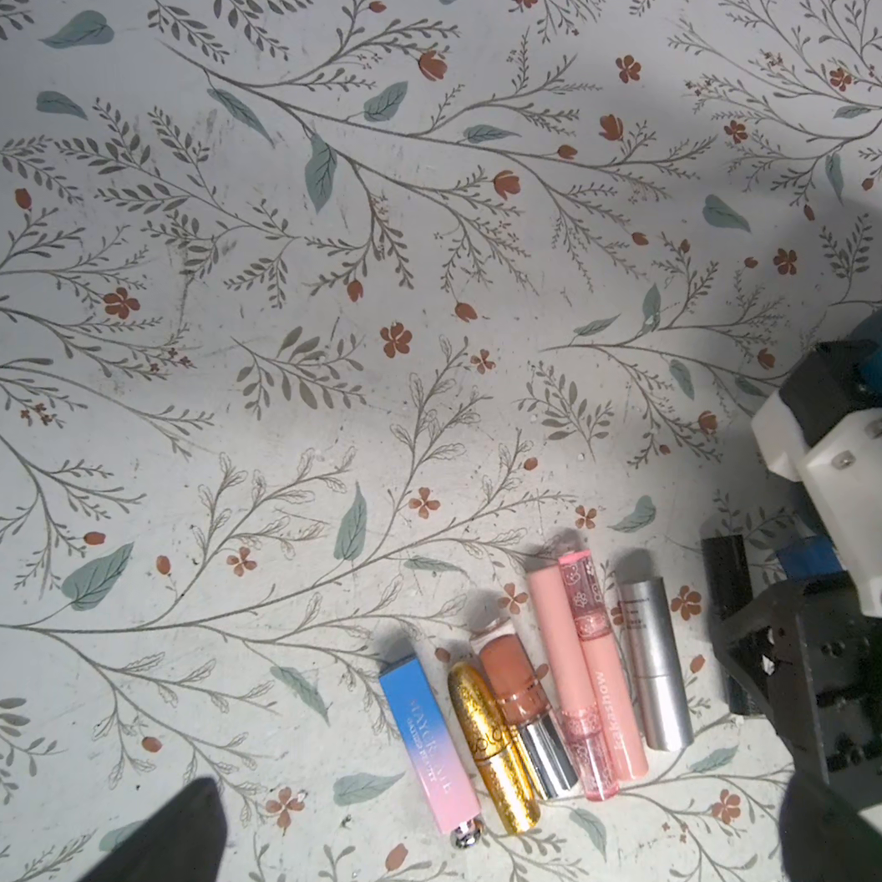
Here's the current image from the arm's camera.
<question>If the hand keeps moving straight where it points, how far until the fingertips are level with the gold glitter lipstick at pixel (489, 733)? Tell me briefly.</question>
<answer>0.115 meters more.</answer>
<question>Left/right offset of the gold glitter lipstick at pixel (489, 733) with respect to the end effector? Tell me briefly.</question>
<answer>0.003 meters to the left, roughly.</answer>
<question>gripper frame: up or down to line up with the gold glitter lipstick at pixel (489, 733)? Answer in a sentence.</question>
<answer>Move the gripper down.</answer>
